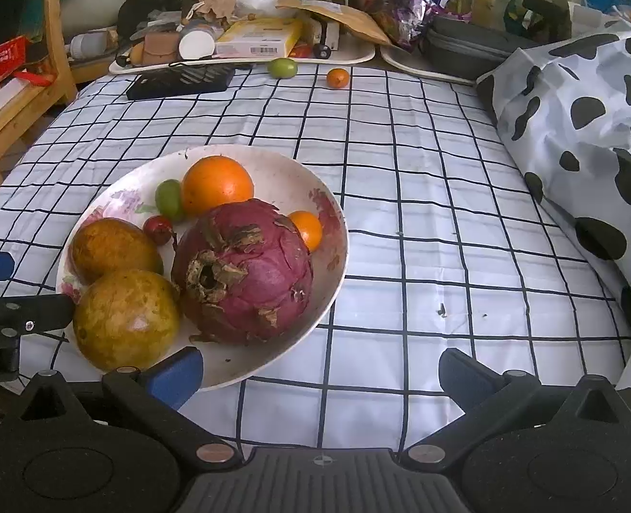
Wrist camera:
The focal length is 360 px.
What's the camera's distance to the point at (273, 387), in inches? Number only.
7.7
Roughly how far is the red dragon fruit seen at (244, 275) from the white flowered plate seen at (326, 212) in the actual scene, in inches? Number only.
4.1
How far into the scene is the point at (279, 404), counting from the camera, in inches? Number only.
7.5
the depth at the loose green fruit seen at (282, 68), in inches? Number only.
16.5
